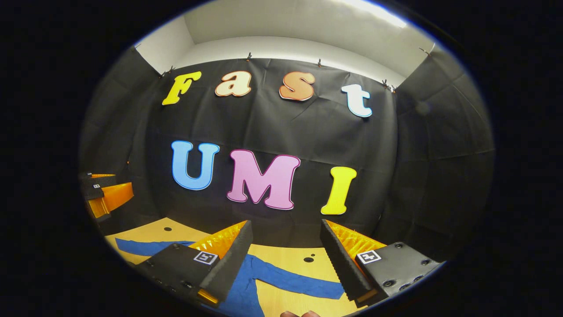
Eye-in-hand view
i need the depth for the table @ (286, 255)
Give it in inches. ~24.8 in
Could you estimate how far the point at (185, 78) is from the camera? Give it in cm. ~72.6 cm
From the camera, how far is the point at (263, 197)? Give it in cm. ~71.8 cm
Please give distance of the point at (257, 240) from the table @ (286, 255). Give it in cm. ~20.1 cm
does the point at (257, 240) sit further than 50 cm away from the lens Yes
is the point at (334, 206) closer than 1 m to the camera Yes
